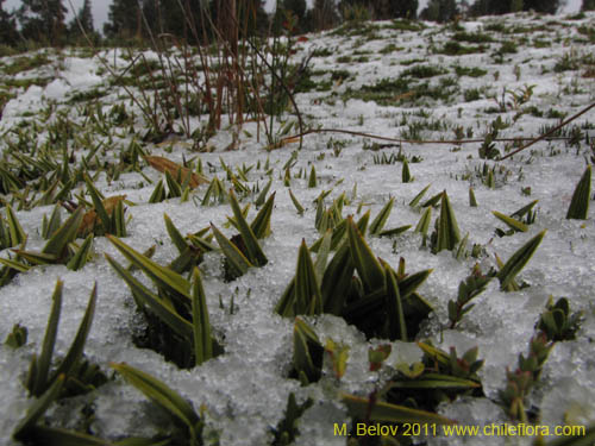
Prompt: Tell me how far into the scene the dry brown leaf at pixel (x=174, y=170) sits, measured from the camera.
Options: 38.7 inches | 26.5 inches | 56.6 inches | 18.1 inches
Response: 18.1 inches

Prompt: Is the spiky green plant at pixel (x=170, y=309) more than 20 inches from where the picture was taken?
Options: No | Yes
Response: No

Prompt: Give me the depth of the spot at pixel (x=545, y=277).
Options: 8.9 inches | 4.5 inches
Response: 8.9 inches

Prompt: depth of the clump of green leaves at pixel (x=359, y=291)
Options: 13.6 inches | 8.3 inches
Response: 8.3 inches

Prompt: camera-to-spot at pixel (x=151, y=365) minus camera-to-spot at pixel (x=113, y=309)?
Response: -1.1 inches

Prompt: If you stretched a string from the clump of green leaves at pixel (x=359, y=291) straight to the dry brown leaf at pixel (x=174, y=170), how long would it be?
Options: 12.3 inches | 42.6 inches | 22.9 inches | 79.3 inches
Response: 12.3 inches

